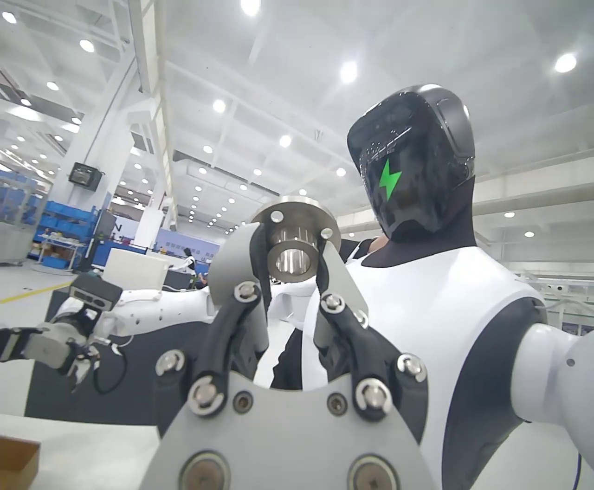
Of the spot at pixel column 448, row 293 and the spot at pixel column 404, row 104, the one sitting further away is the spot at pixel column 404, row 104.
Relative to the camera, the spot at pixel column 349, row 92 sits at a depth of 4.28 m.
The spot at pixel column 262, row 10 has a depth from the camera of 3.35 m.
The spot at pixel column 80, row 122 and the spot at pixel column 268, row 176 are 5.24 m apart.
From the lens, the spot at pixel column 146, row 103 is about 5.00 m away.
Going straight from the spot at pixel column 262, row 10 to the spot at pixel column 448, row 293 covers 5.04 m.
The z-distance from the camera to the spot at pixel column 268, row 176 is 7.20 m.
